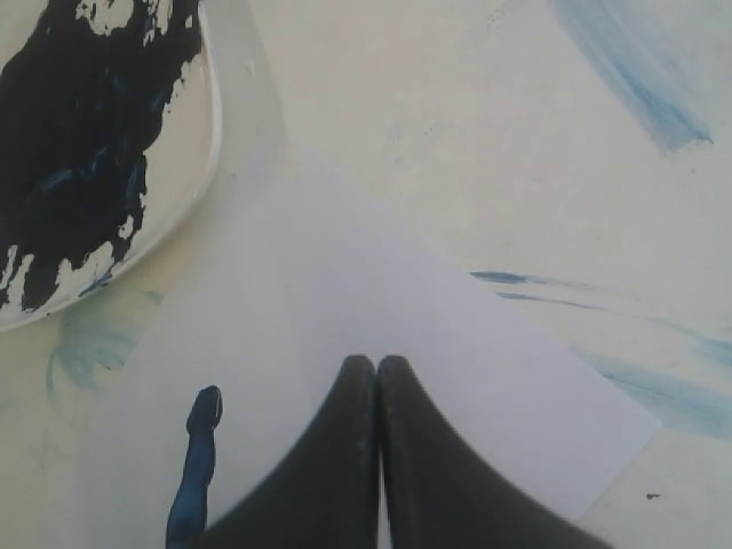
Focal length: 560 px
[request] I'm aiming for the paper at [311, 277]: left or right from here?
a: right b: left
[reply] b
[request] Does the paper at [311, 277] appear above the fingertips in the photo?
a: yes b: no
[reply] a
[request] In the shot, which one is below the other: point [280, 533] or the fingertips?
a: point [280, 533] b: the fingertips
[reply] a
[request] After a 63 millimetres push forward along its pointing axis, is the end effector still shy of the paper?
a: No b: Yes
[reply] b
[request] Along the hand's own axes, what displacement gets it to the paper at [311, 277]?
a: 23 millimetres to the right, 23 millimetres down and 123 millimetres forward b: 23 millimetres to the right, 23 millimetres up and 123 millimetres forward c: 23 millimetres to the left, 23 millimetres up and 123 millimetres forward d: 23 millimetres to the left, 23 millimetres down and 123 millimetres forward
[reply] d
